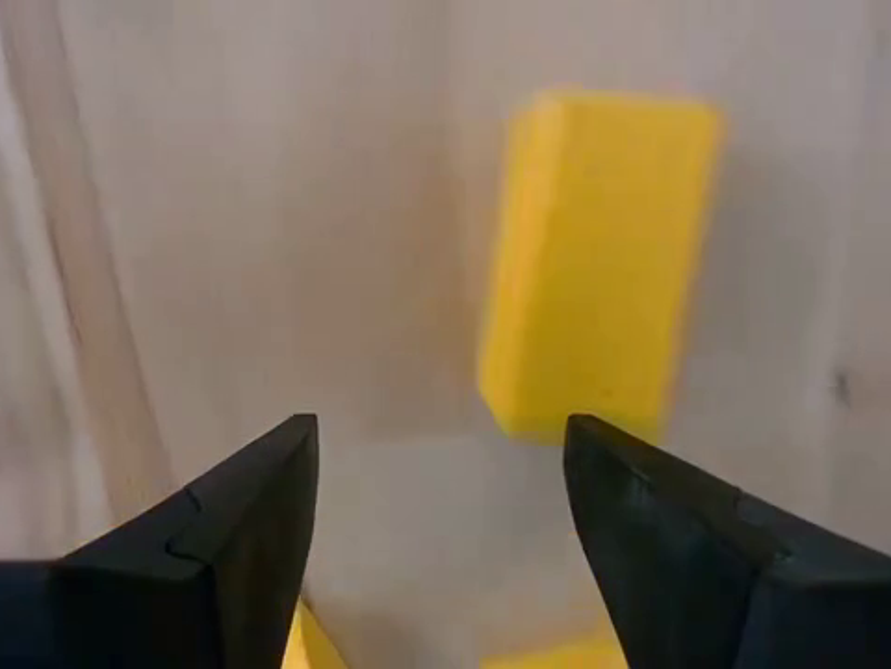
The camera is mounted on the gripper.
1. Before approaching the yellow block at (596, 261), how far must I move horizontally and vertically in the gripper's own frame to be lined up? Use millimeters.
right: 25 millimeters, up: 33 millimeters
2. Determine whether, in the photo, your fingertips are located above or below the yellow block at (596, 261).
below
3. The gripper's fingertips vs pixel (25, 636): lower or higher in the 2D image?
higher
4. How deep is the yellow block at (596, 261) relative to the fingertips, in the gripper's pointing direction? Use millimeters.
approximately 5 millimeters
